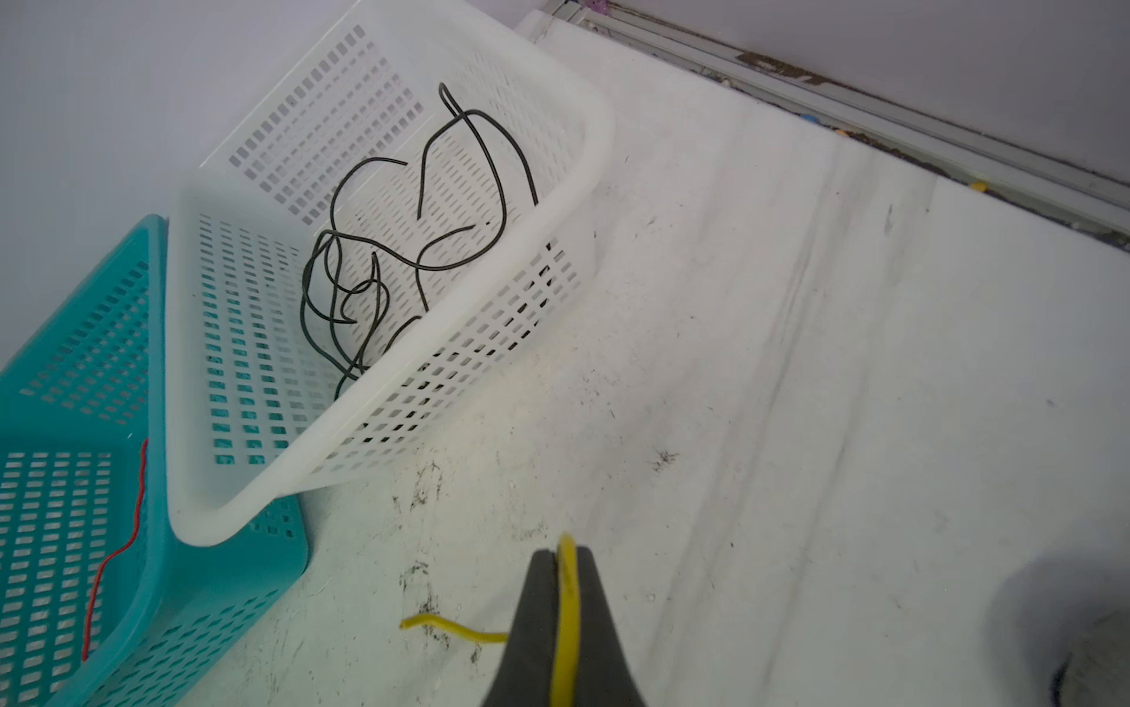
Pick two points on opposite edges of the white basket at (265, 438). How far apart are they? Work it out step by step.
Real size ≈ 25.9 cm
Opposite edges: (167, 462), (550, 59)
Apparent size = √((550 − 167)² + (462 − 59)²) = 556 px
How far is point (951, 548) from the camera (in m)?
0.151
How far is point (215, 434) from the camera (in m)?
0.208
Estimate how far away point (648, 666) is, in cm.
17.6
